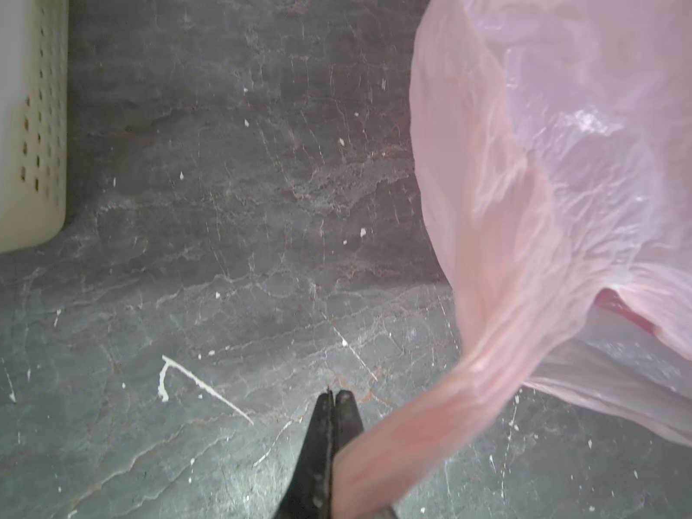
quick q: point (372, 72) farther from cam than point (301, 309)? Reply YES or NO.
YES
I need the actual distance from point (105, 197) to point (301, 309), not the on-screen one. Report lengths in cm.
14.2 cm
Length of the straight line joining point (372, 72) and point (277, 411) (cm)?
25.5 cm
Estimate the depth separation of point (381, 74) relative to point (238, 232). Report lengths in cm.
4.3 cm
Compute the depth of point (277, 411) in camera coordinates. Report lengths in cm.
19.5 cm
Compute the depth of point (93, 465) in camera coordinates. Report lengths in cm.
16.5 cm
